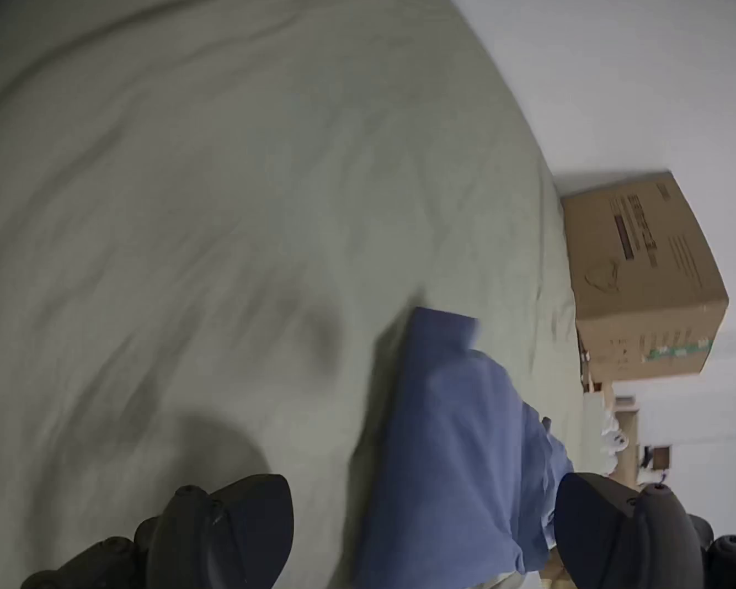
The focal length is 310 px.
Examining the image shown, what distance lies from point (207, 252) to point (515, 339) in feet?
1.022

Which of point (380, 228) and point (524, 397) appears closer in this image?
point (380, 228)

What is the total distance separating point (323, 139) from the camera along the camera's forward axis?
17.2 centimetres

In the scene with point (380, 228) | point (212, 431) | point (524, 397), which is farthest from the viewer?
point (524, 397)

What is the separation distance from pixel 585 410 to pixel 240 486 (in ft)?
3.221

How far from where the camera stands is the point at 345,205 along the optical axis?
0.173m

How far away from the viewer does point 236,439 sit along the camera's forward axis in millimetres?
103

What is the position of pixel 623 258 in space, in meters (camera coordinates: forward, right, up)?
(0.776, 0.799, 0.150)

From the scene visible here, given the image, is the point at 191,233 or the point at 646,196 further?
the point at 646,196

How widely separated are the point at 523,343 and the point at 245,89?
1.174ft

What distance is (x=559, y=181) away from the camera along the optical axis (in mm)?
1032

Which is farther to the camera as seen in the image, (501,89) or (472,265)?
(501,89)

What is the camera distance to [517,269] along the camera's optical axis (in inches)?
14.58

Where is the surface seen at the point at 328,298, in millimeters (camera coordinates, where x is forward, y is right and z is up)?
(150, -19, -2)

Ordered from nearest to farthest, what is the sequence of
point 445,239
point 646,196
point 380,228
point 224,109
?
point 224,109 < point 380,228 < point 445,239 < point 646,196

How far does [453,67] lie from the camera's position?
412 mm

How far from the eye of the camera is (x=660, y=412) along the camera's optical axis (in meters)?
1.797

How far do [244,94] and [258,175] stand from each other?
0.052m

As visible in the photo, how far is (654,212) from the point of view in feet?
2.482

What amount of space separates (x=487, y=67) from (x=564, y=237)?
56.5 centimetres

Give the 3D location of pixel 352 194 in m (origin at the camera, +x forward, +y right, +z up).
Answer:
(0.179, -0.010, 0.058)

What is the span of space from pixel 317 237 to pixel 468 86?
1.523 feet

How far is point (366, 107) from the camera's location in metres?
0.211
